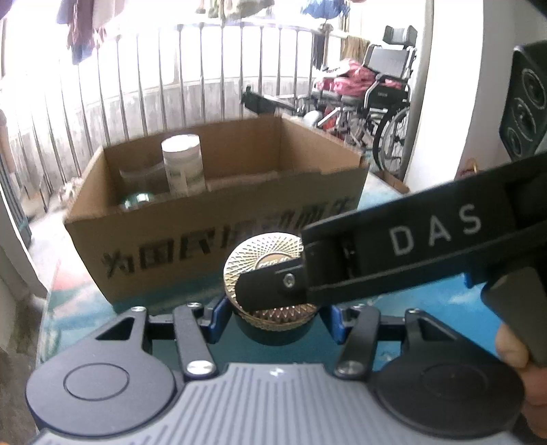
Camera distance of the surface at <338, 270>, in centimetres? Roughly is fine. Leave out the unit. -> 8
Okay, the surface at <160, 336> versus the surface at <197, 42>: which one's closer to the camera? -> surface at <160, 336>
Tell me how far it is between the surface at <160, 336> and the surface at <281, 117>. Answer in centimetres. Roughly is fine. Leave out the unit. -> 41
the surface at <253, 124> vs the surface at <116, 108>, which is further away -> surface at <116, 108>
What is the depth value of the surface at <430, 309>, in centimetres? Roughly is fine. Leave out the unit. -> 24
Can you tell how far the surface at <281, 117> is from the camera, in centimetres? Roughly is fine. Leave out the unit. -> 42
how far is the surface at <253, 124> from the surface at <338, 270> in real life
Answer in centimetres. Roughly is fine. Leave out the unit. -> 39
